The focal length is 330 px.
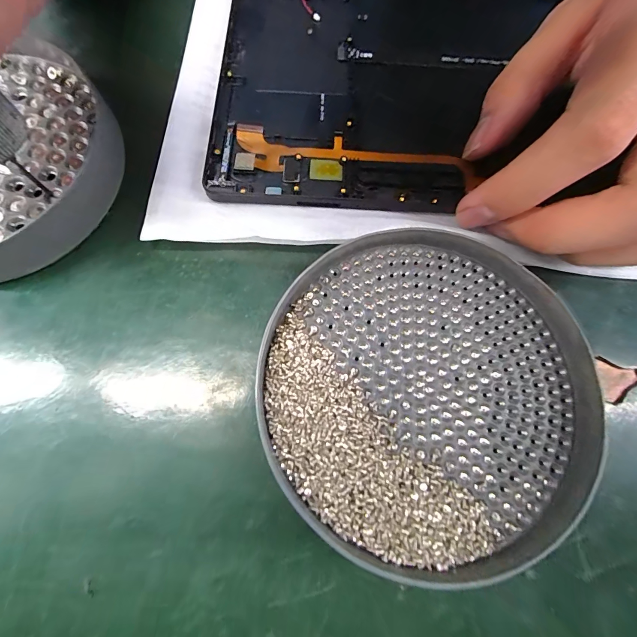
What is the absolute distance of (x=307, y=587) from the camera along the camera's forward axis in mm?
108

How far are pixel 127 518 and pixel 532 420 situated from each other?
0.15 meters

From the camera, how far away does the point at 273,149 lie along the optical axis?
5.93 inches

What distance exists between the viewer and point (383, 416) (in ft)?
0.38

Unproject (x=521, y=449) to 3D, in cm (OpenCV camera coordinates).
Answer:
(6.9, 4.5, 11.2)

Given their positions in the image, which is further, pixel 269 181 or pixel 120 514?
pixel 269 181

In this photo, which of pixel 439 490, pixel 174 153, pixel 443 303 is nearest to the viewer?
pixel 439 490

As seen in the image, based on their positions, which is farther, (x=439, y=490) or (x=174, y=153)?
(x=174, y=153)

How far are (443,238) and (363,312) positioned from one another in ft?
0.14

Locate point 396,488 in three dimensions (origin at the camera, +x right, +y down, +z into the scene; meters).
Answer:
(0.025, 0.055, 0.106)

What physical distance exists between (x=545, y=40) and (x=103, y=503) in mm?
245

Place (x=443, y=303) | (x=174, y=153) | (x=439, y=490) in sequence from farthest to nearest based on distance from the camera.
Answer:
(x=174, y=153), (x=443, y=303), (x=439, y=490)

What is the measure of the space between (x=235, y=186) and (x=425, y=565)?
0.510 ft

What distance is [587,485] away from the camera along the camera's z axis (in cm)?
10.1

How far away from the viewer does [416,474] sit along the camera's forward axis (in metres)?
0.11

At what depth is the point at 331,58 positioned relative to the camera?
6.64 inches

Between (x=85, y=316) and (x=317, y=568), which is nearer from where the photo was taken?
(x=317, y=568)

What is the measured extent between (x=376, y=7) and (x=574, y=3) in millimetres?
96

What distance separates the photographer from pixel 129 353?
0.13m

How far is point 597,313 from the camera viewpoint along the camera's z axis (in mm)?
136

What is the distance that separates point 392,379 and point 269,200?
91 millimetres

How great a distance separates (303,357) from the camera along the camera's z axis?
4.70 inches

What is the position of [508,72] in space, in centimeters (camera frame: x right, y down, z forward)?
(8.0, -10.4, 13.8)
